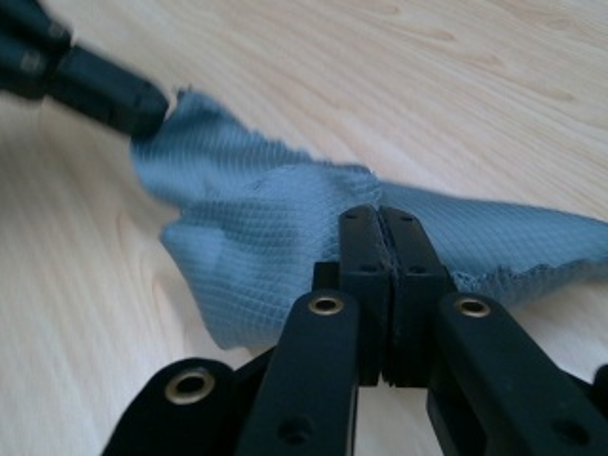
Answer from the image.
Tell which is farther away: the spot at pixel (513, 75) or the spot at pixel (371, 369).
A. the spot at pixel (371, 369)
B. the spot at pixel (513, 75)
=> B.
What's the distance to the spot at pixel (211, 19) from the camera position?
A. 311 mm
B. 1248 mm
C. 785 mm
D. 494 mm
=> A.
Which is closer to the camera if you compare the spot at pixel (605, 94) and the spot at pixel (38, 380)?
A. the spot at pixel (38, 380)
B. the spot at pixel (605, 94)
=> A.
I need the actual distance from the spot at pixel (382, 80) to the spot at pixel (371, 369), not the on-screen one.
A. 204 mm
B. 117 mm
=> A.
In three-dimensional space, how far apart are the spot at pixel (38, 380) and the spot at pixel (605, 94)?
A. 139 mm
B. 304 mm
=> B.
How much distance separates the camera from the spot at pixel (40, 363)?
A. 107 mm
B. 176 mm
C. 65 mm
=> B.
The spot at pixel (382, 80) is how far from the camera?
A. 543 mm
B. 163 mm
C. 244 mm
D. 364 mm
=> C.
